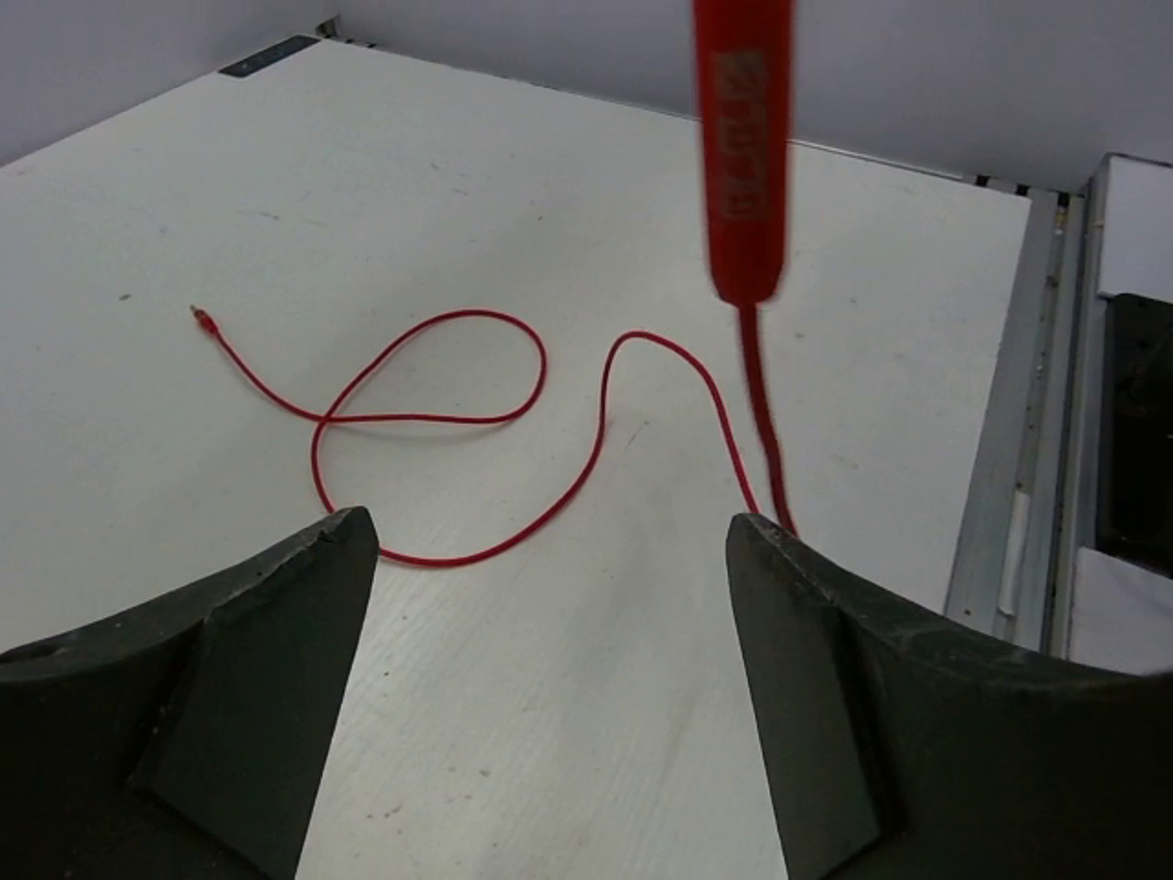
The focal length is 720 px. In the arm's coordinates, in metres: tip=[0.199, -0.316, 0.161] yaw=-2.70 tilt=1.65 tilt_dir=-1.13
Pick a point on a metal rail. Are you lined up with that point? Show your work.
Metal rail: pixel (1027, 495)
Where the gripper would land, going straight down: (554, 781)
Error right in the picture ≈ 0.230 m
Error up in the picture ≈ 0.138 m
Picture right, in the arm's axes = (cos(yaw), sin(yaw)) = (cos(-2.70), sin(-2.70)) = (-0.904, -0.427)
Picture up, in the arm's axes = (-sin(yaw), cos(yaw)) = (0.427, -0.904)
Move = error right × picture right + error up × picture up = 0.230 × (-0.904, -0.427) + 0.138 × (0.427, -0.904) = (-0.149, -0.223) m
Target = tip + move = (0.199, -0.316) + (-0.149, -0.223) = (0.050, -0.539) m
Length of the move = √((-0.149)² + (-0.223)²) = 0.268 m
Lined up (within 0.02 m)? 0.268 ≥ 0.02, so no
